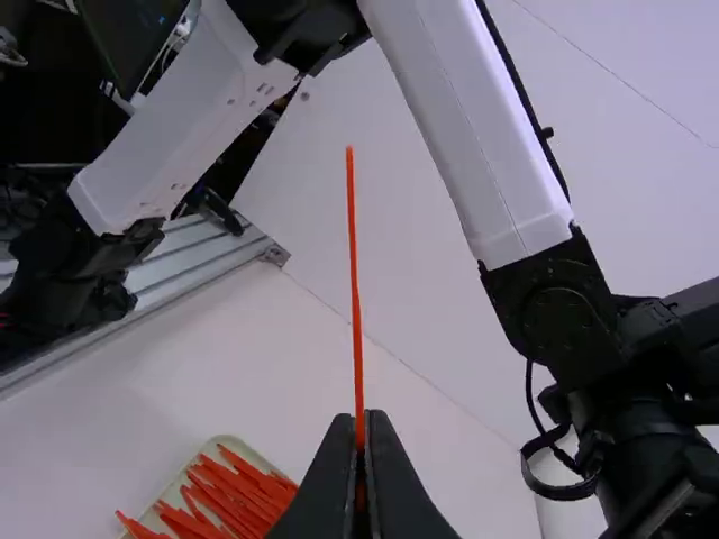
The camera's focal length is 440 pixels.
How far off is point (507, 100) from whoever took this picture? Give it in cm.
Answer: 22.3 cm.
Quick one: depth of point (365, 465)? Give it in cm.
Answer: 7.2 cm.
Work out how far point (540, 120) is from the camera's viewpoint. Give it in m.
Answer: 0.705 m.
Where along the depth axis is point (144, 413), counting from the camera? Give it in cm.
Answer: 44.9 cm.
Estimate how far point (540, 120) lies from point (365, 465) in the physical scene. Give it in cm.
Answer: 74.9 cm.
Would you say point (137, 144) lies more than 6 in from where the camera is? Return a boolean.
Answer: True
